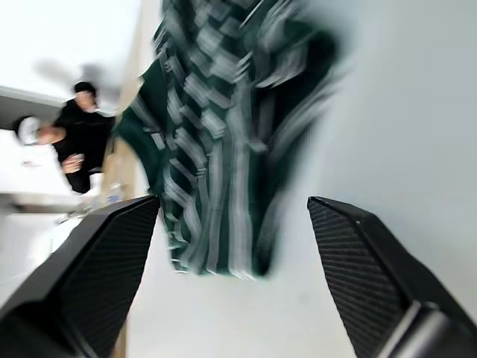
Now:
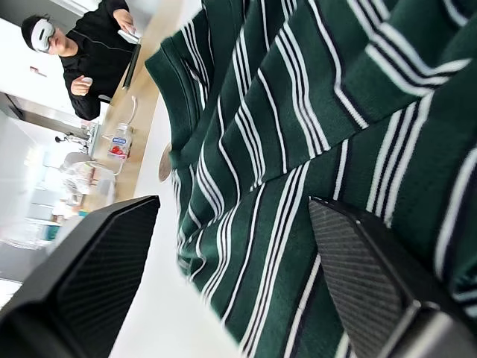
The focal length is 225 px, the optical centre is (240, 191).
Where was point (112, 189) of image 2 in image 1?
hidden
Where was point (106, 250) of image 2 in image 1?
on the gripper
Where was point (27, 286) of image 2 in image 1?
on the gripper
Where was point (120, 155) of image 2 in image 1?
hidden
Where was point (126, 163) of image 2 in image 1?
hidden
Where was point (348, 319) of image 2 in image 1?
on the gripper
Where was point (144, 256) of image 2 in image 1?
on the gripper
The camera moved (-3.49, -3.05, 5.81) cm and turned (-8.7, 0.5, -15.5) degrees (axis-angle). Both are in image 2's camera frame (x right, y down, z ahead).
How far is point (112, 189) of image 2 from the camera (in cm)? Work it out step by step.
In image 1: hidden, so can't triangulate
Depth ≈ 49.5 cm
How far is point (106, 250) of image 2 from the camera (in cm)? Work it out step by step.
In image 1: it moves with the camera, so can't triangulate
Depth ≈ 6.1 cm
